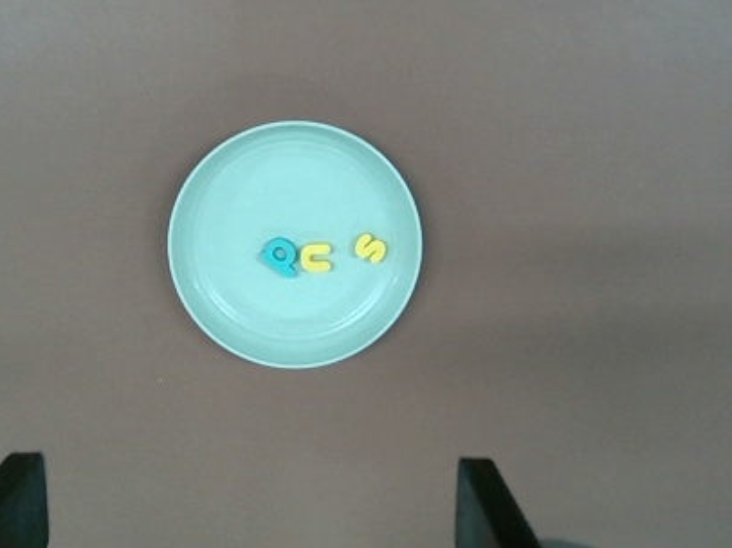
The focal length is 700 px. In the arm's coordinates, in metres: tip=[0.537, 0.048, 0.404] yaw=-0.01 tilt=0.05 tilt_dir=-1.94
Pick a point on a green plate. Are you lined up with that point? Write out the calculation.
Green plate: pixel (246, 307)
Going straight down, the gripper lands at: (294, 212)
Error right in the image ≈ -0.040 m
Error up in the image ≈ -0.078 m
Image right, in the arm's axes = (cos(yaw), sin(yaw)) = (cos(-0.01), sin(-0.01)) = (1.000, -0.010)
Image up, in the arm's axes = (-sin(yaw), cos(yaw)) = (0.010, 1.000)
Move = error right * image right + error up * image up = -0.040 * (1.000, -0.010) + (-0.078) * (0.010, 1.000) = (-0.041, -0.078) m
Target = tip + move = (0.537, 0.048) + (-0.041, -0.078) = (0.496, -0.030) m
Distance to move = sqrt((-0.041)^2 + (-0.078)^2) = 0.088 m
Lined up (within 0.02 m)? 0.088 >= 0.02, so no
